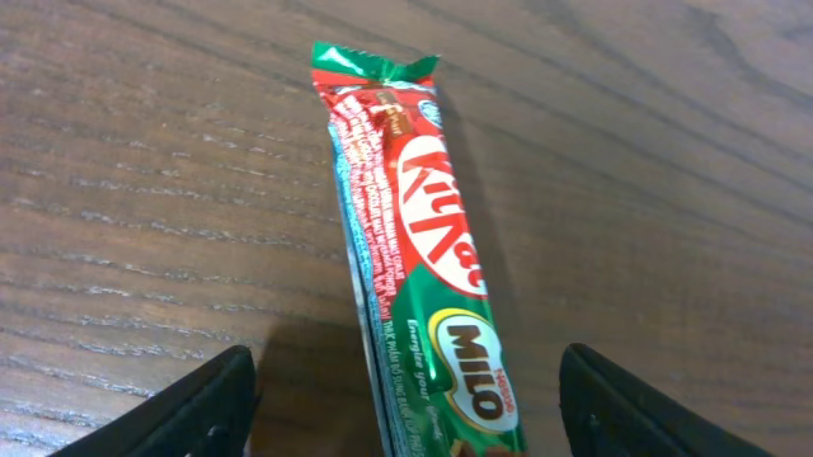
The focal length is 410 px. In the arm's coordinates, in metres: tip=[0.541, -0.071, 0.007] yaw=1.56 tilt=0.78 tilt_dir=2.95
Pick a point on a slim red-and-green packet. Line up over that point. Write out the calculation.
Slim red-and-green packet: pixel (447, 410)
Where the gripper would land: (401, 377)
Gap right in the picture: about 0.007 m
Gap up in the picture: about -0.006 m
Picture right, in the arm's axes = (cos(yaw), sin(yaw)) = (cos(1.56), sin(1.56)) = (0.011, 1.000)
Picture up, in the arm's axes = (-sin(yaw), cos(yaw)) = (-1.000, 0.011)
Move = gap right * picture right + gap up * picture up = 0.007 * (0.011, 1.000) + (-0.006) * (-1.000, 0.011) = (0.006, 0.007) m
Target = tip + move = (0.541, -0.071) + (0.006, 0.007) = (0.547, -0.064) m
Distance to move = sqrt(0.006^2 + 0.007^2) = 0.009 m
Lined up to begin with (within 0.02 m)? 0.009 < 0.02, so yes
